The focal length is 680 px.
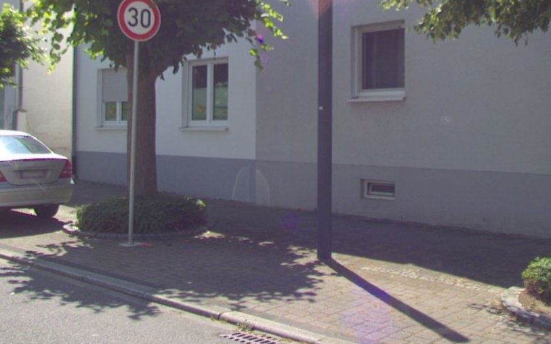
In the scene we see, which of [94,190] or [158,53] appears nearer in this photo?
[158,53]

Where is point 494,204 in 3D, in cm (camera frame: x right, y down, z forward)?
(315, 45, 986)

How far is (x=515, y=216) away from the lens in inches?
381

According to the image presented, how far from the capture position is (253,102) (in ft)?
43.0

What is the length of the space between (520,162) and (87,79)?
37.0ft

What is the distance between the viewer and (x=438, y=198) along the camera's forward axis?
10.4m

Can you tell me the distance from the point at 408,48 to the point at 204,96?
487cm

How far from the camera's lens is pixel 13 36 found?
586 inches

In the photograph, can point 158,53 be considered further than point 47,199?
No

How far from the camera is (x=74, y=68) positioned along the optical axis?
67.9ft

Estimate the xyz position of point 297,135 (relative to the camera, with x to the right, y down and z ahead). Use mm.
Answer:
(393, -647, 12226)

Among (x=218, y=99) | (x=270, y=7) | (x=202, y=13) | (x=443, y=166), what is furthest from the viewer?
(x=218, y=99)

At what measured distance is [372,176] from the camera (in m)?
11.2

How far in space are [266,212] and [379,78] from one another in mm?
2994

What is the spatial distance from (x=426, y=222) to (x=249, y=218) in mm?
2803

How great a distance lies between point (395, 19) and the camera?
1076 cm

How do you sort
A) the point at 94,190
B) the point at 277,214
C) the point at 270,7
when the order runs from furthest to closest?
the point at 94,190
the point at 277,214
the point at 270,7

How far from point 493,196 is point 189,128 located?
23.0ft

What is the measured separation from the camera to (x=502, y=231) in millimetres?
9785

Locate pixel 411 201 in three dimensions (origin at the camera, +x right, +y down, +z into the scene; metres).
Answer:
(2.14, 0.44, 10.75)

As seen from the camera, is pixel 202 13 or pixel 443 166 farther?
pixel 443 166

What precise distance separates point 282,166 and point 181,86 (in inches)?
135

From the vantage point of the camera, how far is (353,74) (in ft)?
37.5
